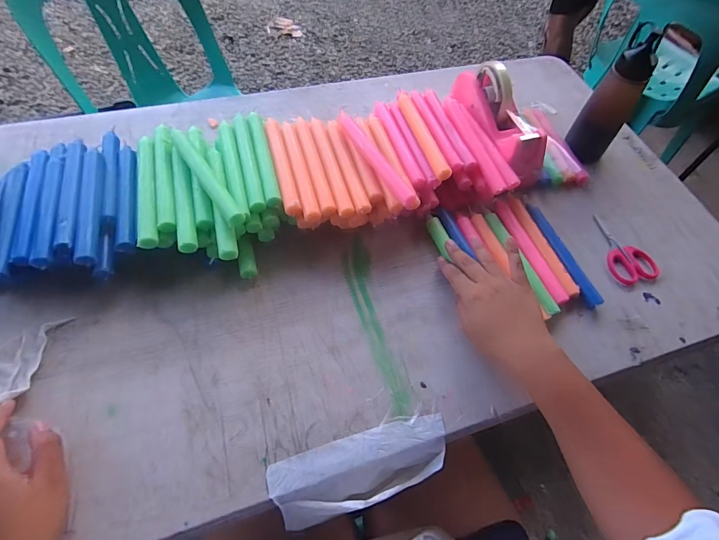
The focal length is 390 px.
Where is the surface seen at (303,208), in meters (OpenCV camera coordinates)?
(-0.062, -0.073, 0.449)

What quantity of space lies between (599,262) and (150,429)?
54.1 cm

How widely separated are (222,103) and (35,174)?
27.3 centimetres

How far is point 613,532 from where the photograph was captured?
328 mm

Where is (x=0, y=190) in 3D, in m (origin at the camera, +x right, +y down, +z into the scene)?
(-0.415, -0.095, 0.482)

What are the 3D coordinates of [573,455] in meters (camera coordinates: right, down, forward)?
(0.200, 0.170, 0.354)

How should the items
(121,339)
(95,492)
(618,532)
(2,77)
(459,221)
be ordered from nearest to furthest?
(618,532) < (95,492) < (121,339) < (459,221) < (2,77)

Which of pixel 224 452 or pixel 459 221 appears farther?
pixel 459 221

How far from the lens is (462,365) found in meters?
0.420

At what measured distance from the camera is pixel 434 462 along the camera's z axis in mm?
397

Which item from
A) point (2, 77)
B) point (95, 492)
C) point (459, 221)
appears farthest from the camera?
point (2, 77)

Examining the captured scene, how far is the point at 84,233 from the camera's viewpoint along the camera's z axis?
43.1 centimetres

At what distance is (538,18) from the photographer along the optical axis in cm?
189.4

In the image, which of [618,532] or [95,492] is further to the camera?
[95,492]

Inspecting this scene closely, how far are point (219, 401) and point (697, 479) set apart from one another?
130.4cm

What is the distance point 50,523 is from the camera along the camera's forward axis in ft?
1.124

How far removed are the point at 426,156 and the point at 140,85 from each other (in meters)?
0.971

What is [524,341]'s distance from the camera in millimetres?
367

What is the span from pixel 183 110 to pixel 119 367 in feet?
1.328

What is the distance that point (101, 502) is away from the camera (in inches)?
14.57

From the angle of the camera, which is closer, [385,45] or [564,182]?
[564,182]

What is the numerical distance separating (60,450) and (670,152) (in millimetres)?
1815

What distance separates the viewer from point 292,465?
38.1 centimetres
